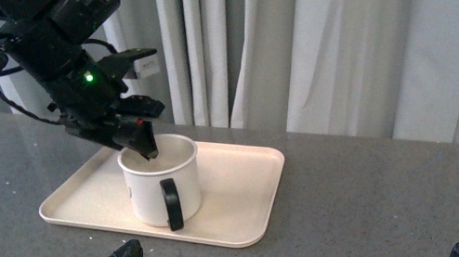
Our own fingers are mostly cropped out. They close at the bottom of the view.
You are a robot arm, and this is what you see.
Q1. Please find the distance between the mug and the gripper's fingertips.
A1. 333mm

